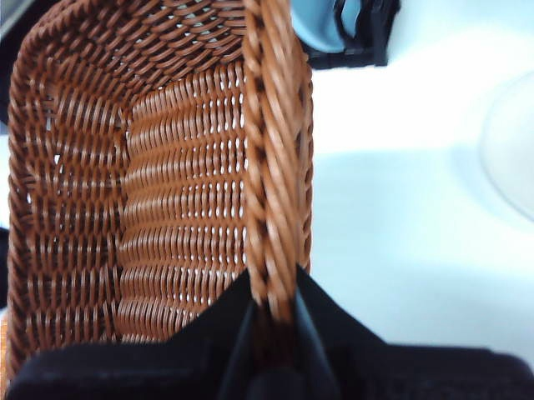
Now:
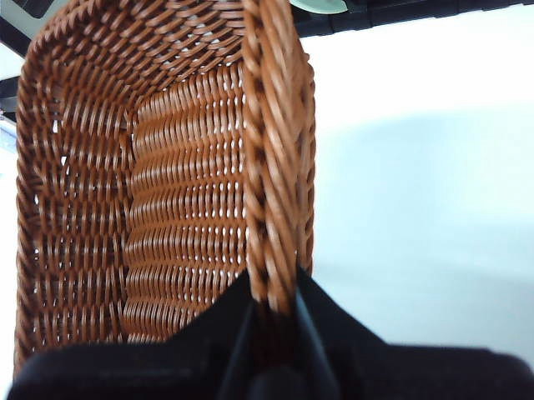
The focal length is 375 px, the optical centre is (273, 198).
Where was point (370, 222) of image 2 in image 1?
hidden
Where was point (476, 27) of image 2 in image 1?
[342, 83]
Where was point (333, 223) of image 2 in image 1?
hidden
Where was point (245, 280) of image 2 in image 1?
on the gripper
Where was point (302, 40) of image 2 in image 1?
hidden
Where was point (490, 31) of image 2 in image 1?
[351, 87]
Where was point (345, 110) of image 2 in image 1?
hidden
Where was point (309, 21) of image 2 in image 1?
hidden
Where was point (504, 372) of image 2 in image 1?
on the gripper
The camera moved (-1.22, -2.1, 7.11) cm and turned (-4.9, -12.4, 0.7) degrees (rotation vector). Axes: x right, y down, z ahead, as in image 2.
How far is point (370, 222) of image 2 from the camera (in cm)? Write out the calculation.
In image 1: hidden, so can't triangulate
Depth by eye ≈ 33.5 cm
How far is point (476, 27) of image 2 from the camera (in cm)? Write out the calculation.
In image 1: (342, 83)
Lens distortion: small
With the camera's turn undone = (342, 83) rotated by (4.9, 12.4, -0.7) degrees = (433, 36)
Parallax in x = 433 − 476 = -43 px
Pixels from centre = 433 − 273 = 160 px
Depth = (focal length × move right − pixels from centre × move ahead) ÷ parallax = (375 × (-1.22) − 160 × 7.11) ÷ (-43) = (-457.5 − 1137.6) ÷ (-43) = -1595.1 ÷ (-43) = 37.1 cm
